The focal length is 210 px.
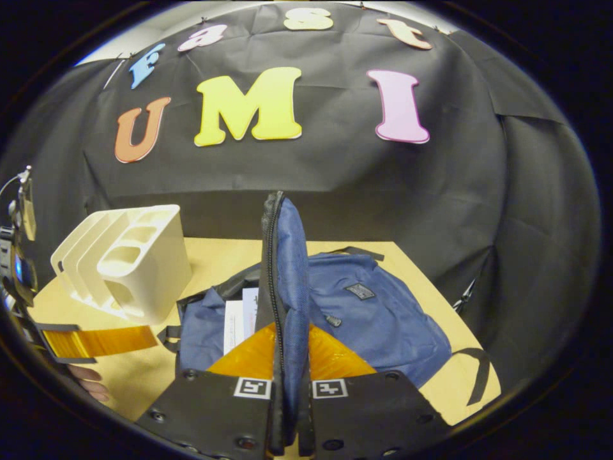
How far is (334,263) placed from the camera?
0.39m

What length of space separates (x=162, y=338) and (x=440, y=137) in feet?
2.85

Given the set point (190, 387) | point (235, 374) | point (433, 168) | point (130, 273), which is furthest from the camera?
point (433, 168)

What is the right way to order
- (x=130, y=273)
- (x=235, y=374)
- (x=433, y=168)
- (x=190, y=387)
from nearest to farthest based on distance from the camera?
(x=190, y=387), (x=235, y=374), (x=130, y=273), (x=433, y=168)

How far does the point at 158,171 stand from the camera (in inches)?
23.25

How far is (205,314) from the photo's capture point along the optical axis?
0.30 m

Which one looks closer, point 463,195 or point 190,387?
point 190,387

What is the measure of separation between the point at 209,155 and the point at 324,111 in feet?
1.23

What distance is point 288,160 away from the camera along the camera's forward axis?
0.56m

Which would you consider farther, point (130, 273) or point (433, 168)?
point (433, 168)

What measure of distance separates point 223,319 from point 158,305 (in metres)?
0.13

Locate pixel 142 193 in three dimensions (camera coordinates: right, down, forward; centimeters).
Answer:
(-61.8, -18.1, 61.5)

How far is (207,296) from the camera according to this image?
0.35 meters

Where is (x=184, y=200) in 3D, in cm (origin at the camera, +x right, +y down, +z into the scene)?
(-40.4, -12.4, 61.9)

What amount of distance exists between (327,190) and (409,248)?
13.44 inches

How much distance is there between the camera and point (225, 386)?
5.3 cm

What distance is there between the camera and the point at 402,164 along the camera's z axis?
53.1 centimetres

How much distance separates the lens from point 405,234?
2.055 feet

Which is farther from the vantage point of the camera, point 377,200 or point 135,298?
point 377,200

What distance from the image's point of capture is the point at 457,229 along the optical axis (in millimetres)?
565

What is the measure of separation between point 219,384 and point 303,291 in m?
0.09

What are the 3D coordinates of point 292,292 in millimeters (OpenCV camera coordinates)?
(-8, 45, 129)

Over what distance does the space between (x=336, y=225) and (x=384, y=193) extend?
0.18m
